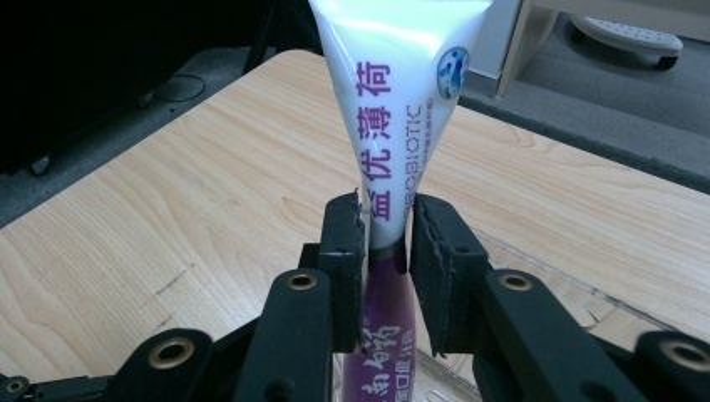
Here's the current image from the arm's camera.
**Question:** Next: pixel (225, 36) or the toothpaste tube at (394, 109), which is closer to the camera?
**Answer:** Pretty sure it's the toothpaste tube at (394, 109).

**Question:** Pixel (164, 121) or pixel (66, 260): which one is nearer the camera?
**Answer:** Pixel (66, 260) is closer to the camera.

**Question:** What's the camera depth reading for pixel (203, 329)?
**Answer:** 22.1 centimetres, roughly.

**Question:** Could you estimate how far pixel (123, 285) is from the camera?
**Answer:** Around 24.2 centimetres.

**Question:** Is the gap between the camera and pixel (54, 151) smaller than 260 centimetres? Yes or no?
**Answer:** yes

